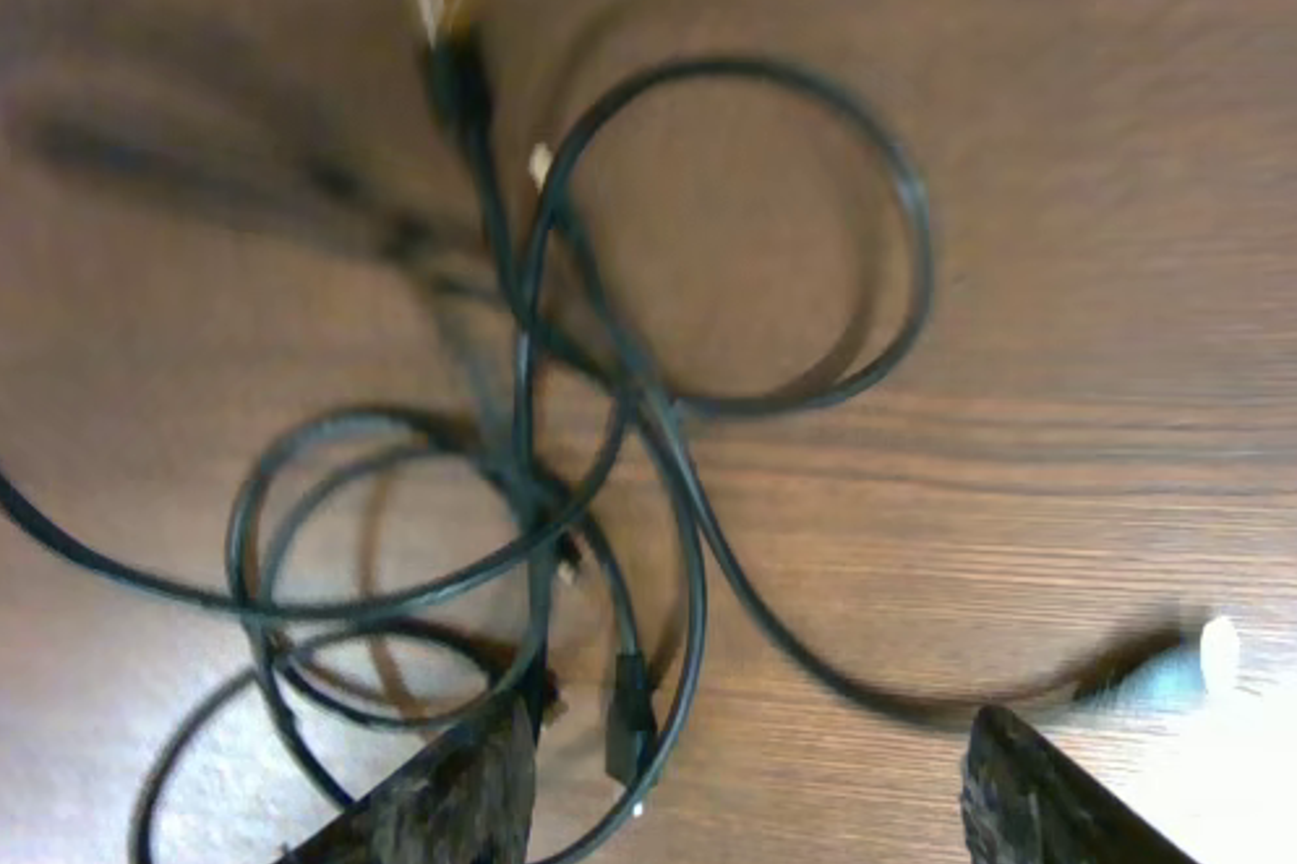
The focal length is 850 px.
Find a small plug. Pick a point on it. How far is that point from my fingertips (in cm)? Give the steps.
Where the fingertips would meet: at (752, 756), depth ≈ 9.5 cm
Small plug: at (632, 721), depth ≈ 28.9 cm
Ahead = object depth - fingertip depth = 28.9 - 9.5 = 19.4 cm
Right of the fingertips ≈ -4.1 cm
Down from the fingertips ≈ 6.0 cm
Distance = √(ahead² + right² + down²) = √(19.4² + (-4.1)² + 6.0²) = 20.7 cm
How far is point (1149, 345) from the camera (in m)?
0.248
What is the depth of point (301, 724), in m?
0.322
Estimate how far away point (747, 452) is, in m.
0.276
